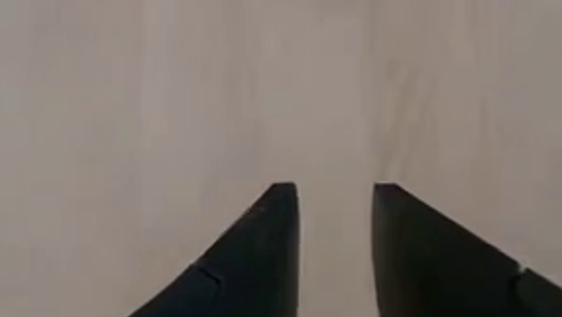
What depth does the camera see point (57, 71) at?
Approximately 261mm.

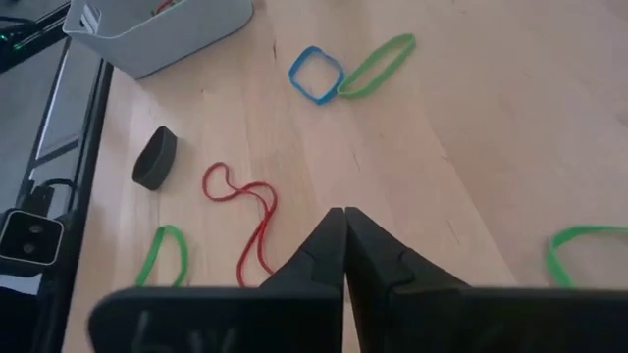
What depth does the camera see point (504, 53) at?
Approximately 232mm.

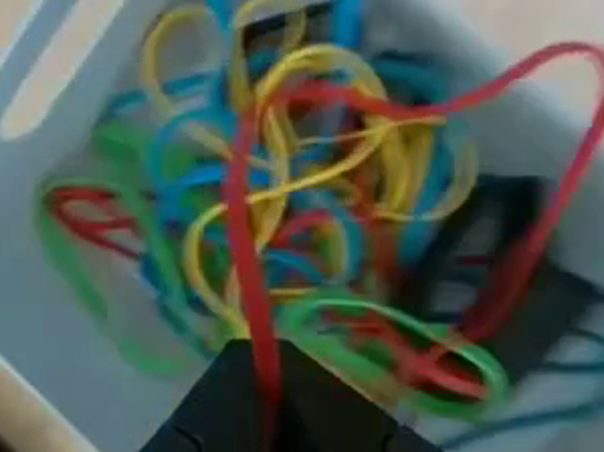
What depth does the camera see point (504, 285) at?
Approximately 195mm.

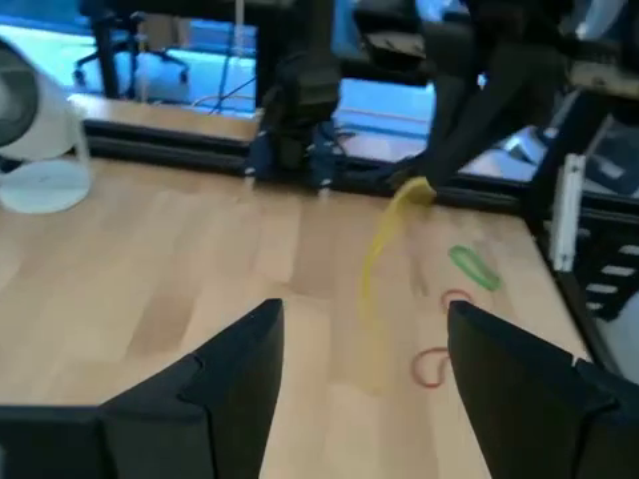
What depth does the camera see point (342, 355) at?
Approximately 417mm.

